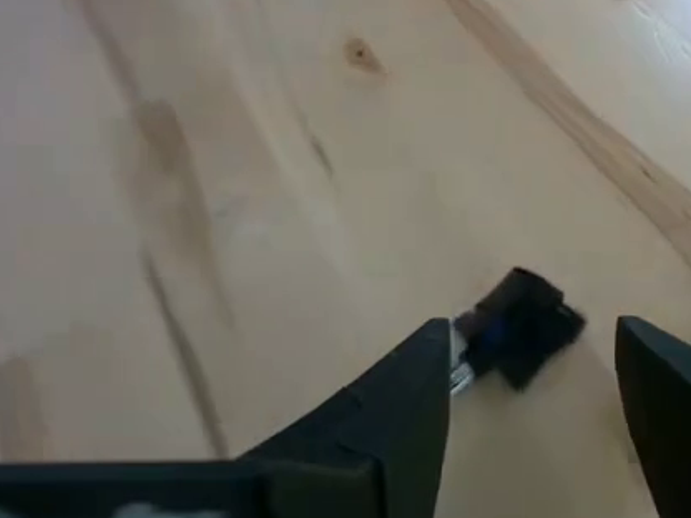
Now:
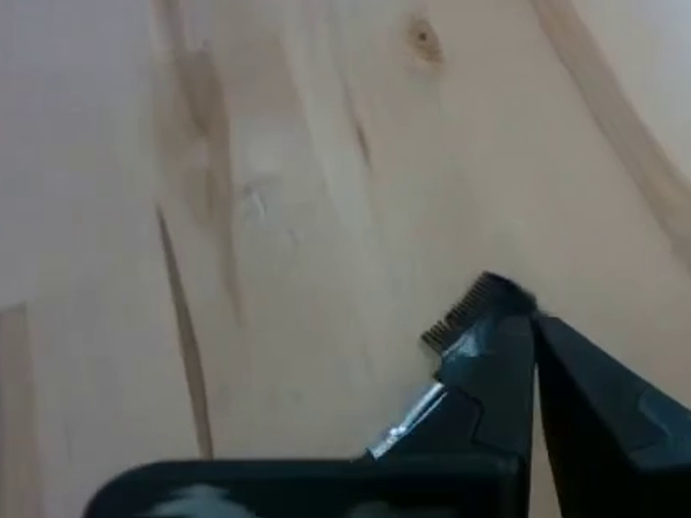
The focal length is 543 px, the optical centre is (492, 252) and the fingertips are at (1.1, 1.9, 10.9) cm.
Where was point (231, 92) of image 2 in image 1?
[192, 130]
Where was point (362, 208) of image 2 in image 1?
[332, 212]
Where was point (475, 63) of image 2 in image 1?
[413, 69]
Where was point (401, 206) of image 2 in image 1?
[367, 205]
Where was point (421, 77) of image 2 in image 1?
[366, 89]
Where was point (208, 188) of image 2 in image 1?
[184, 220]
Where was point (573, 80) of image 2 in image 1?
[504, 67]
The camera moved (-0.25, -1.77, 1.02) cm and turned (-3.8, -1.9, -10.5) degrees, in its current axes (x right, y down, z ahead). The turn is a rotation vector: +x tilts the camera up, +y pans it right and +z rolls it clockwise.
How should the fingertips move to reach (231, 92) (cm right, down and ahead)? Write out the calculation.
In image 1: (192, 130)
Lens distortion: small
Corrected for the turn = (192, 130) rotated by (3.8, 1.9, 10.5) degrees = (240, 43)
Disparity in y = 43 - 92 = -49 px
Pixels from centre = 43 - 252 = -209 px
Depth = (focal length · move down - pixels from centre · move ahead) / disparity = (543 · (-1.77) - (-209) · 1.02) / (-49) = (-961.11 - (-213.18)) / (-49) = -747.93 / (-49) = 15.3 cm
Right of the camera = (x - centre x) · depth / focal length = (231 - 492) · 15.3 / 543 = -7.4 cm
Down from the camera = (y - centre y) · depth / focal length = (92 - 252) · 15.3 / 543 = -4.5 cm
From the fingertips = (right, down, depth) - fingertips = (-7.4, -4.5, 15.3) - (1.1, 1.9, 10.9) = (-8.5, -6.4, 4.4) cm
Between the fingers? no
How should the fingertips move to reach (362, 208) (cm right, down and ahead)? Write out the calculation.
In image 1: (332, 212)
Lens distortion: small
Corrected for the turn = (332, 212) rotated by (3.8, 1.9, 10.5) degrees = (363, 149)
Disparity in y = 149 - 208 = -59 px
Pixels from centre = 149 - 252 = -103 px
Depth = (focal length · move down - pixels from centre · move ahead) / disparity = (543 · (-1.77) - (-103) · 1.02) / (-59) = (-961.11 - (-105.06)) / (-59) = -856.05 / (-59) = 14.5 cm
Right of the camera = (x - centre x) · depth / focal length = (362 - 492) · 14.5 / 543 = -3.5 cm
Down from the camera = (y - centre y) · depth / focal length = (208 - 252) · 14.5 / 543 = -1.2 cm
From the fingertips = (right, down, depth) - fingertips = (-3.5, -1.2, 14.5) - (1.1, 1.9, 10.9) = (-4.6, -3.1, 3.6) cm
Between the fingers? no
